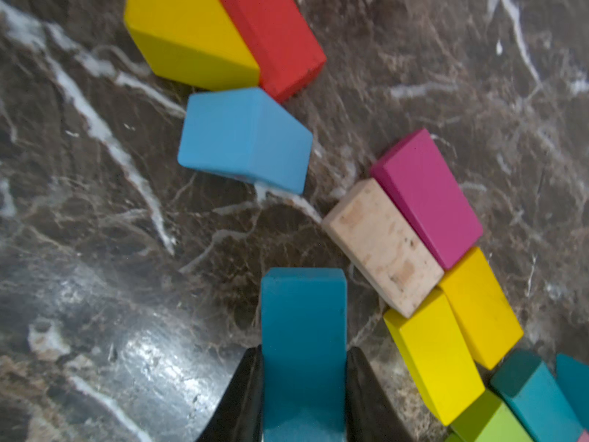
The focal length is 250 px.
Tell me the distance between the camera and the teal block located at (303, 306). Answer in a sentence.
The estimated depth of the teal block located at (303, 306) from the camera is 82 millimetres.

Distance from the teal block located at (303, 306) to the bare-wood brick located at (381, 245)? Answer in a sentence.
The segment joining the bare-wood brick located at (381, 245) and the teal block located at (303, 306) has a length of 51 millimetres.

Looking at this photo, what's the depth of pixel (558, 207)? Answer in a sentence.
From the viewpoint of this photo, pixel (558, 207) is 153 millimetres away.

